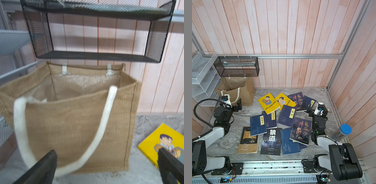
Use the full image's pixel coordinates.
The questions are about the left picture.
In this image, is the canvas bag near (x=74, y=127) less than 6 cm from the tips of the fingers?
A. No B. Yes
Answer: A. No
